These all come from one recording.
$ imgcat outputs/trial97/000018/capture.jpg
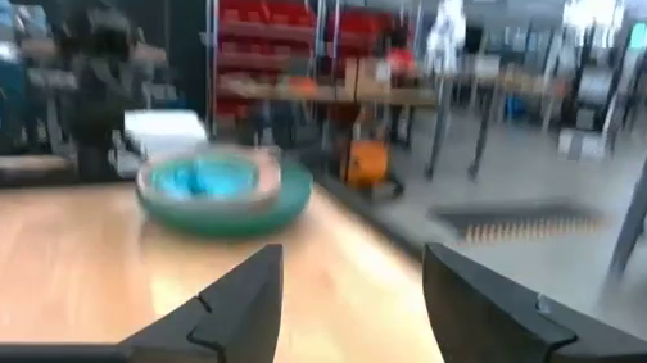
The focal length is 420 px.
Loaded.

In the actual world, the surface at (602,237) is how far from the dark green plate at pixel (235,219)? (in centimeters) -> 314cm.
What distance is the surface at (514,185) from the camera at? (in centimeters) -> 384cm.
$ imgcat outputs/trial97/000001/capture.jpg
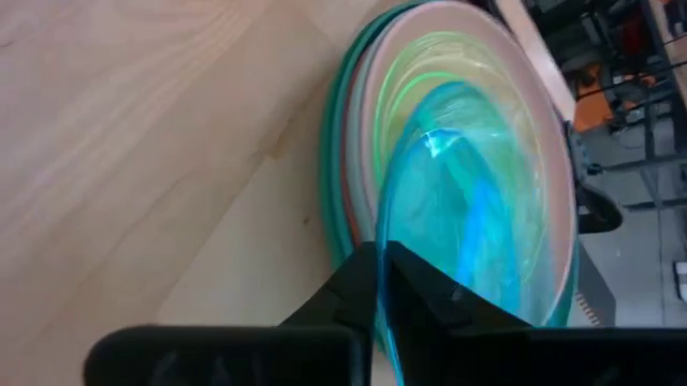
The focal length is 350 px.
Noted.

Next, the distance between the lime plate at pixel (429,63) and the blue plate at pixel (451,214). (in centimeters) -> 9cm.
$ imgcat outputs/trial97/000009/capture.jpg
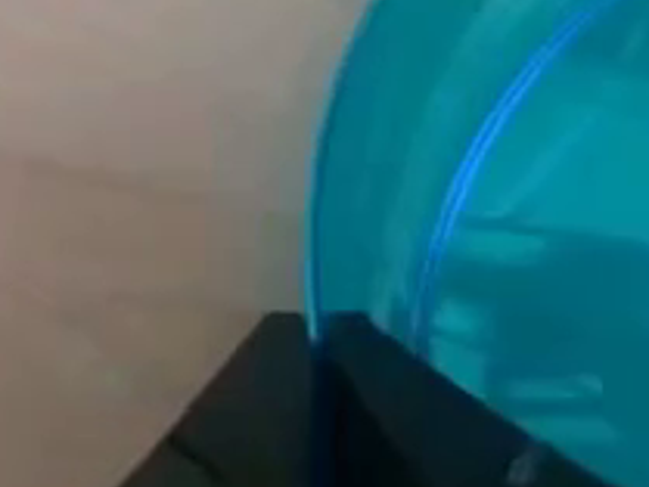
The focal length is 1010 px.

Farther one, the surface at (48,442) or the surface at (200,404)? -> The surface at (48,442).
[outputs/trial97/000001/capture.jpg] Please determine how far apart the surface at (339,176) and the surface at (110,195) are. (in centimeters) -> 9cm.
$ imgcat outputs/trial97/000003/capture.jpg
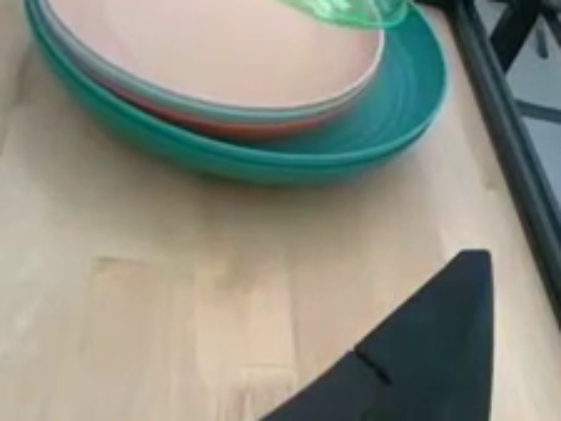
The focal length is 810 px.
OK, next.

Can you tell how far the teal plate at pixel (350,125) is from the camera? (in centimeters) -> 48cm.
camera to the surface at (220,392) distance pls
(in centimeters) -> 38cm.
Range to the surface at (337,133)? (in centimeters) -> 47cm.
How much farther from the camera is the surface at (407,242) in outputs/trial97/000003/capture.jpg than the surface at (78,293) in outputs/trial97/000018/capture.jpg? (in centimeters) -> 8cm.
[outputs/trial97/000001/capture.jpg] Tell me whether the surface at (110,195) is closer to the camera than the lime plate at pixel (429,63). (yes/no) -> Yes.
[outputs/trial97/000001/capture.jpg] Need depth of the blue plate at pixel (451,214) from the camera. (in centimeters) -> 20cm.
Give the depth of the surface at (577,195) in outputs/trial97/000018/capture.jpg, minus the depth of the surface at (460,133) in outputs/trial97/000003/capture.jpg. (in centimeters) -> 313cm.
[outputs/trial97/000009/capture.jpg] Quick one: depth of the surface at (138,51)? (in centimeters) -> 11cm.
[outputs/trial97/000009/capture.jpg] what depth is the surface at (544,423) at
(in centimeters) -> 12cm.
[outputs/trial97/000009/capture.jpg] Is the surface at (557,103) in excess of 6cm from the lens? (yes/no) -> Yes.
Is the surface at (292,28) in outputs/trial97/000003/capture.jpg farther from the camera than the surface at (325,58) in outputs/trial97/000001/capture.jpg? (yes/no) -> Yes.
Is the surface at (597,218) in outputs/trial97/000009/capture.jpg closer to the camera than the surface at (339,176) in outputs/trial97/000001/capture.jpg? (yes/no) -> Yes.
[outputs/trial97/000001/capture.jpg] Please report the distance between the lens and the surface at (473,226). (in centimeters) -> 21cm.
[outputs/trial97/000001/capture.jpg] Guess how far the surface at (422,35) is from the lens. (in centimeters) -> 18cm.
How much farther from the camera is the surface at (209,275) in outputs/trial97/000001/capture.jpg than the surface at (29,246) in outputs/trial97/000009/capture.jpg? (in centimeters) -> 4cm.
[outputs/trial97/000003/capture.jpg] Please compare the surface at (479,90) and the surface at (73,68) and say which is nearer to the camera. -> The surface at (73,68).
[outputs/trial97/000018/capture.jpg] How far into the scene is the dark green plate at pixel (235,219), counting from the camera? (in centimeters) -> 50cm.
